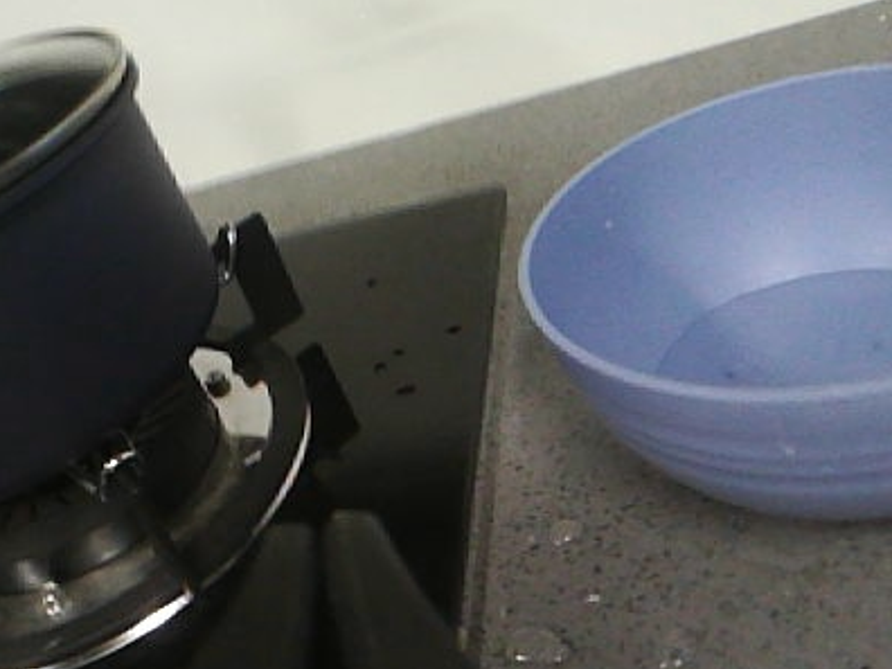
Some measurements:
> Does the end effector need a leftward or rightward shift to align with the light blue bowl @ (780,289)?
Right
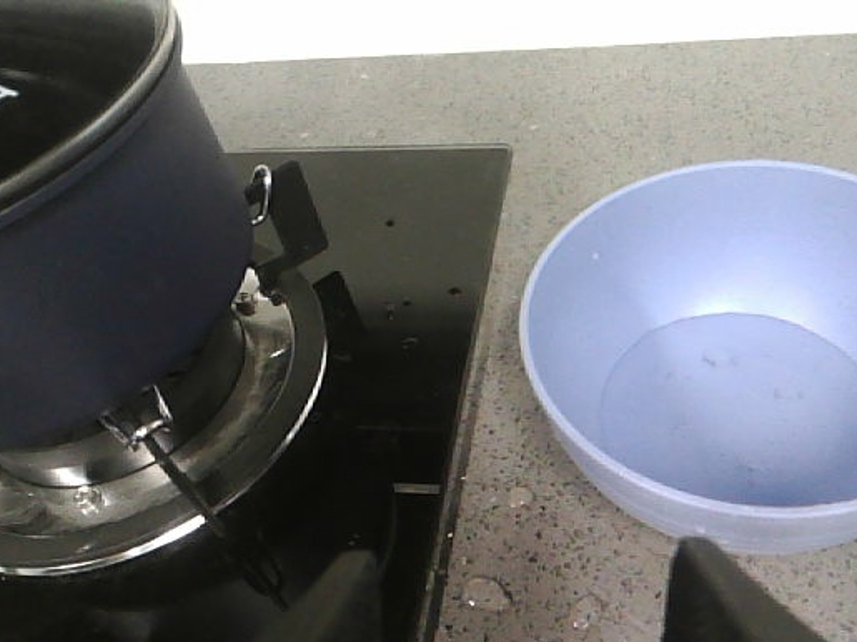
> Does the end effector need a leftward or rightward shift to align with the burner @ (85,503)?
Left
